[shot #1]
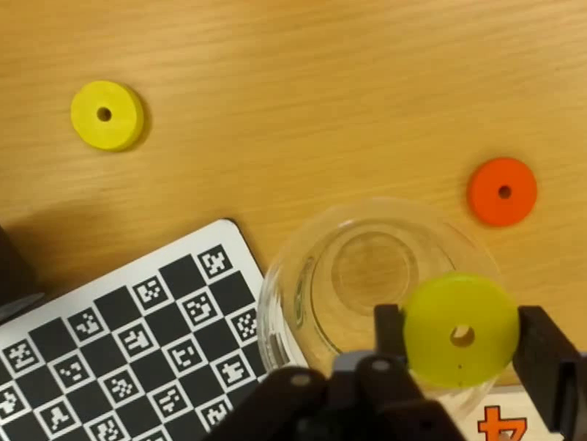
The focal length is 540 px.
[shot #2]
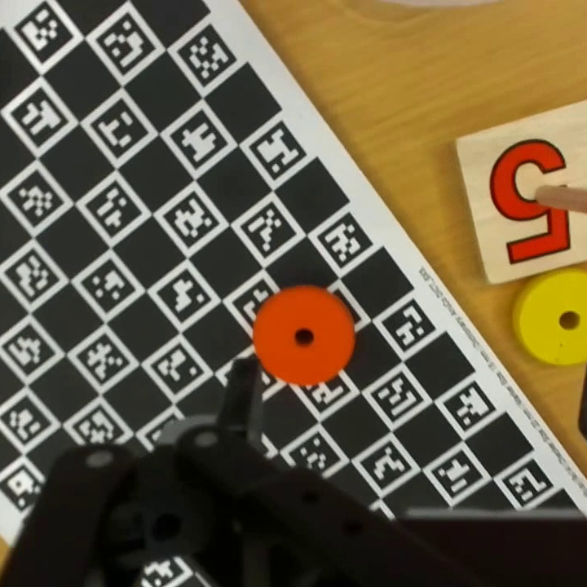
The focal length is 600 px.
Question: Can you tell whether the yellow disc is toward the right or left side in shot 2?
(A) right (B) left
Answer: A

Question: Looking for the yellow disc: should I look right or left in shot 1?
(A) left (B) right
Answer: A

